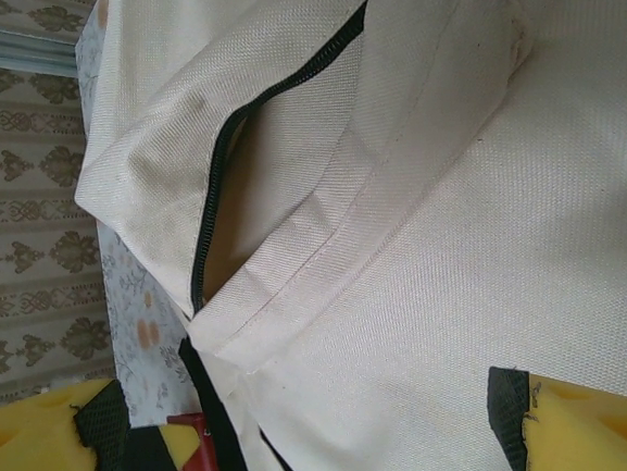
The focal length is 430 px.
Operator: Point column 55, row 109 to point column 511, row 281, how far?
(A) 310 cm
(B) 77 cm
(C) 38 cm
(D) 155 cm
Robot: B
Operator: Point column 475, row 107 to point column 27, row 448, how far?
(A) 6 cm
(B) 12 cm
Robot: B
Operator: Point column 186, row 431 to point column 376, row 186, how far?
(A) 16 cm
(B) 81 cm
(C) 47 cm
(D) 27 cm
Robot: D
